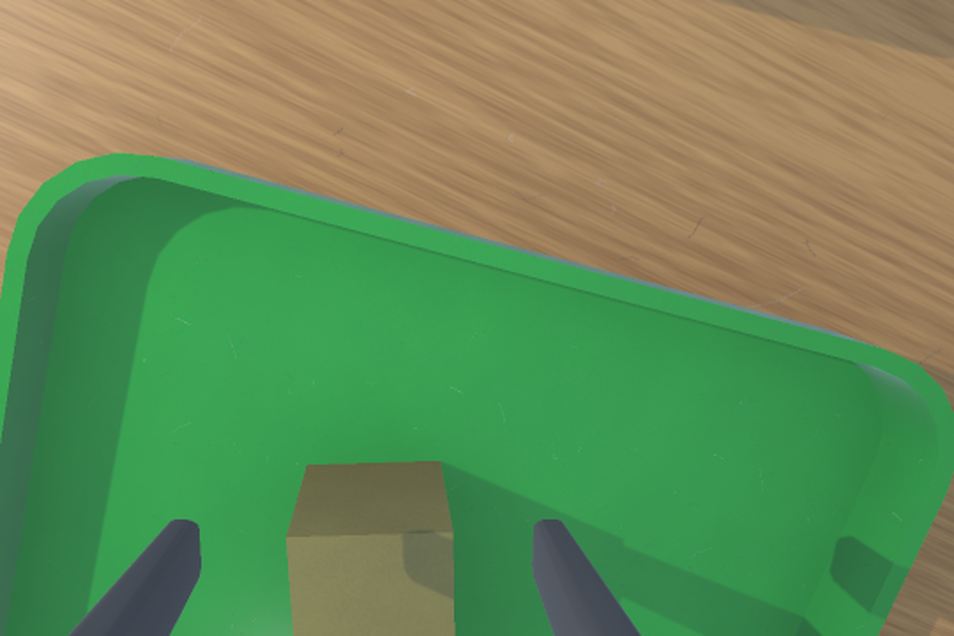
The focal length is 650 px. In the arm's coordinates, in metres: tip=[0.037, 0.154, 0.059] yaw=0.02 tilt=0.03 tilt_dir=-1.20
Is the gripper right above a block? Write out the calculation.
Block: pixel (371, 552)
Where the gripper would land: (374, 412)
Offset right in the picture ~ 0.000 m
Offset up in the picture ~ -0.021 m
Picture right, in the arm's axes = (cos(yaw), sin(yaw)) = (cos(0.02), sin(0.02)) = (1.000, 0.020)
Picture up, in the arm's axes = (-sin(yaw), cos(yaw)) = (-0.020, 1.000)
Move = offset right * picture right + offset up * picture up = 0.000 * (1.000, 0.020) + (-0.021) * (-0.020, 1.000) = (0.000, -0.021) m
Target = tip + move = (0.037, 0.154) + (0.000, -0.021) = (0.037, 0.133) m
Length of the move = sqrt(0.000**2 + (-0.021)**2) = 0.021 m
Lined up (within 0.02 m)? 0.021 >= 0.02, so no
